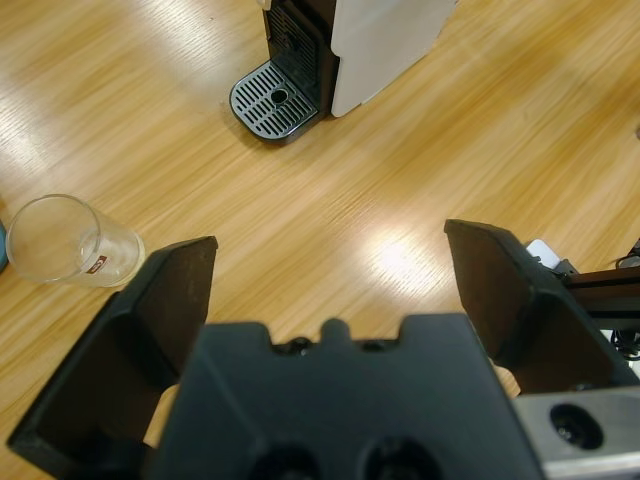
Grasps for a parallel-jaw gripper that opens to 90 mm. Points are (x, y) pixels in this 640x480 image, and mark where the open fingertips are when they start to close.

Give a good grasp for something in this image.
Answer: [[55, 295], [96, 198]]

